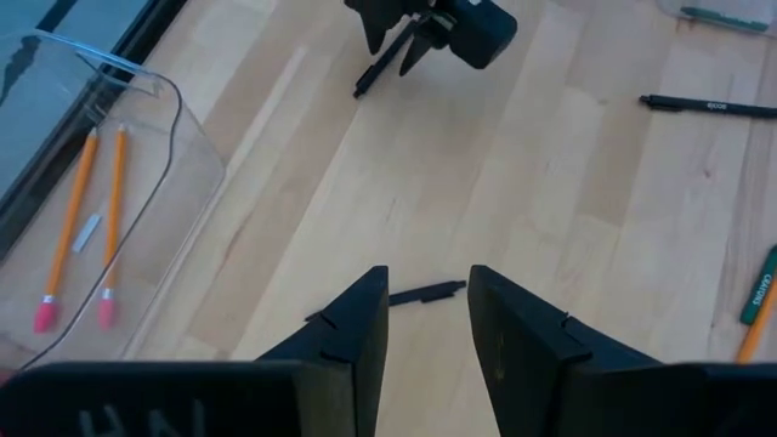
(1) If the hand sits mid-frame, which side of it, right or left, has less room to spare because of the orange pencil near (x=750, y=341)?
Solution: Right.
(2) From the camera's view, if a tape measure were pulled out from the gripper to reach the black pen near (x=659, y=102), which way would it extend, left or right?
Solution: Right.
